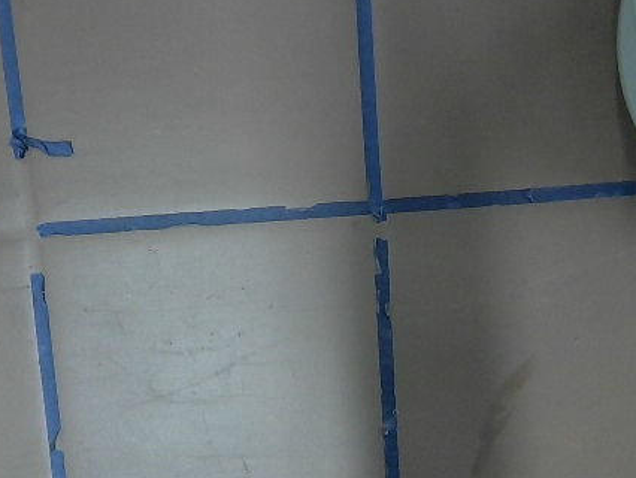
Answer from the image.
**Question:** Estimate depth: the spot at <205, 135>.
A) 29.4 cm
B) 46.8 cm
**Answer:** B

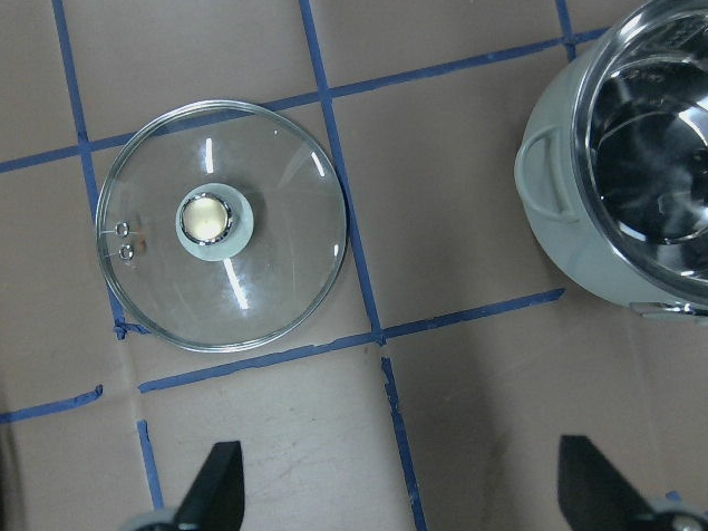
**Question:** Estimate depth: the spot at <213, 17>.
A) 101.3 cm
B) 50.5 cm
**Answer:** B

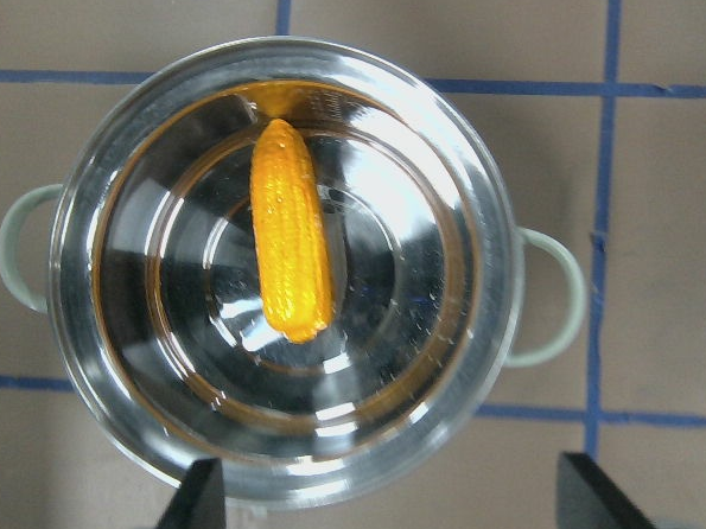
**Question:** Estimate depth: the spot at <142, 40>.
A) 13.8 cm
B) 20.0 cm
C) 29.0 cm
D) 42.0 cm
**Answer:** D

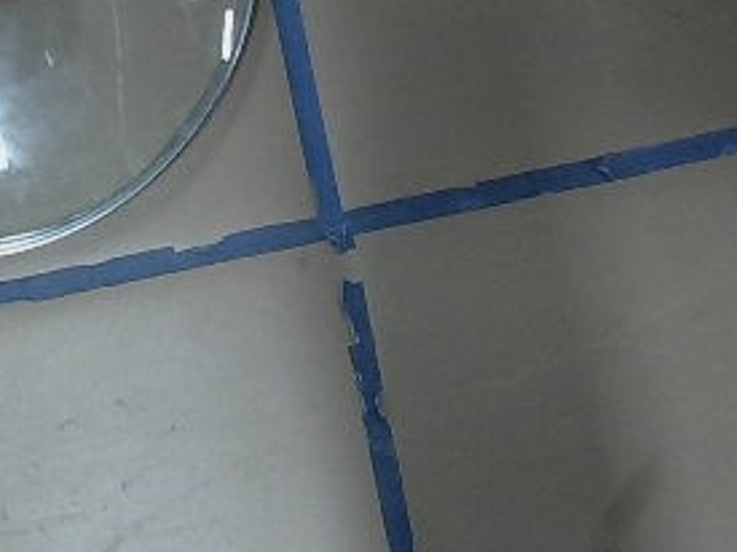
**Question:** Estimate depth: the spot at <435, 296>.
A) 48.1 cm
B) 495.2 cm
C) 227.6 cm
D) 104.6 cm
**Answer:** A

